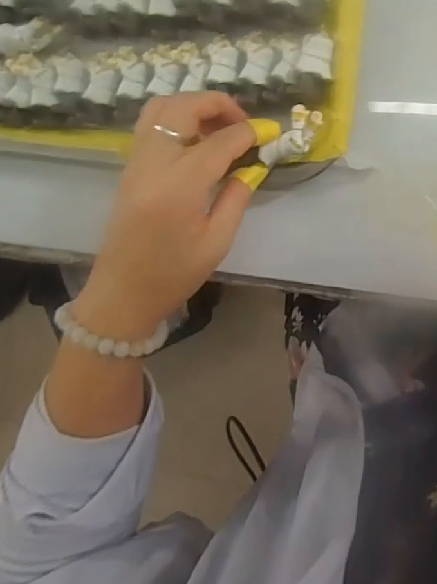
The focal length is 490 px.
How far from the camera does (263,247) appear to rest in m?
0.312

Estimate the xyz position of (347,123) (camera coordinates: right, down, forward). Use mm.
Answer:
(73, -95, 261)

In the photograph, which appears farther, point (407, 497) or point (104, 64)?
point (104, 64)

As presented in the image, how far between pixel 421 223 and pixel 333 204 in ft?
0.180

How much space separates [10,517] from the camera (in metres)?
0.330

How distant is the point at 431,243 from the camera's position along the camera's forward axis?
0.277m

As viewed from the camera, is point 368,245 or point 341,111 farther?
point 368,245

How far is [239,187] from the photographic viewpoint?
0.877ft

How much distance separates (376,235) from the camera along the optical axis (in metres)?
0.293

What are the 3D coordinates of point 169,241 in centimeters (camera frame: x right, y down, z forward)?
(-2.2, -2.7, 25.1)

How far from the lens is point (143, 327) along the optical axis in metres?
0.279

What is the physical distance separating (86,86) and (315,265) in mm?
190

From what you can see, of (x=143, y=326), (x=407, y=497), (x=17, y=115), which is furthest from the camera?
(x=17, y=115)

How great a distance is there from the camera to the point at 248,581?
0.266m

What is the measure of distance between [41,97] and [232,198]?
16.0 cm

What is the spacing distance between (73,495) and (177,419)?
934mm

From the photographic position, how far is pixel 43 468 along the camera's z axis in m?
0.318

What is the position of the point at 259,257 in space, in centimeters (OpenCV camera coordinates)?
(2.7, -2.3, 31.3)

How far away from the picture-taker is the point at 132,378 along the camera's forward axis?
0.332 meters

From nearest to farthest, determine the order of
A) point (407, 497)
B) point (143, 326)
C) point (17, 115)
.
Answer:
1. point (407, 497)
2. point (143, 326)
3. point (17, 115)

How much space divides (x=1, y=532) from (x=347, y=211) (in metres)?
0.258

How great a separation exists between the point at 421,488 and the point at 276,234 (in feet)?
0.499
